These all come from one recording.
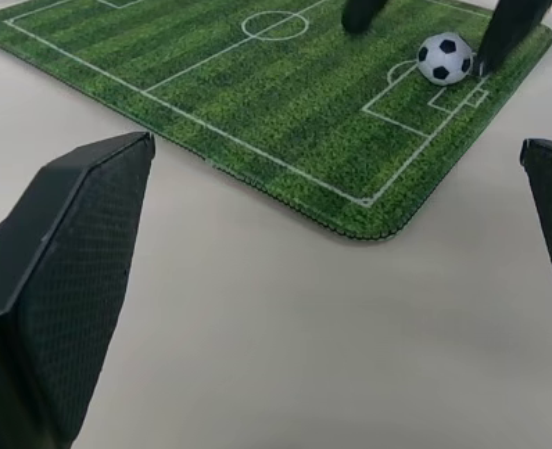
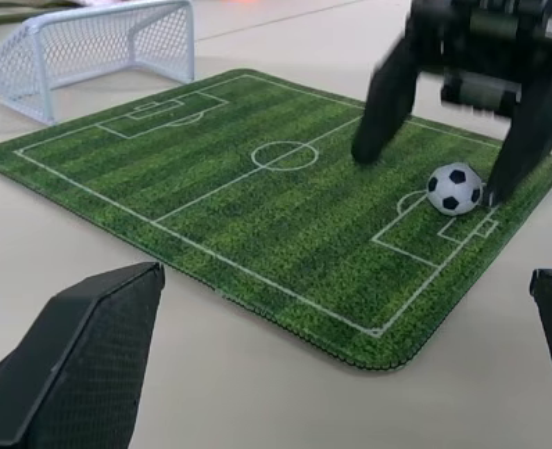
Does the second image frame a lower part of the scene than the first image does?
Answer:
no
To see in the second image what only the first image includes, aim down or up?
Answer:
down
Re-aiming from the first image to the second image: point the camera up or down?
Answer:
up
